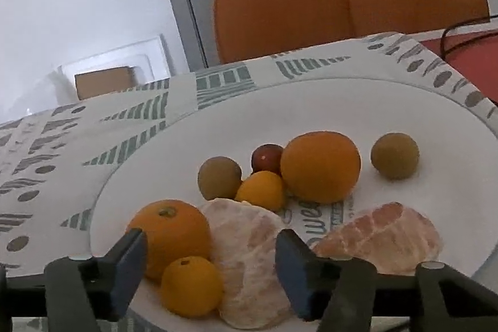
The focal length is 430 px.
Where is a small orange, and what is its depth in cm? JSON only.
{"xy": [190, 284], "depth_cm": 16.1}
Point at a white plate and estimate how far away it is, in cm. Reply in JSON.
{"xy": [452, 125], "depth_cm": 20.6}
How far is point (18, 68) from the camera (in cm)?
174.8
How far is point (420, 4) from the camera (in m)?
0.648
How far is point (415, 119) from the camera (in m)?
0.229
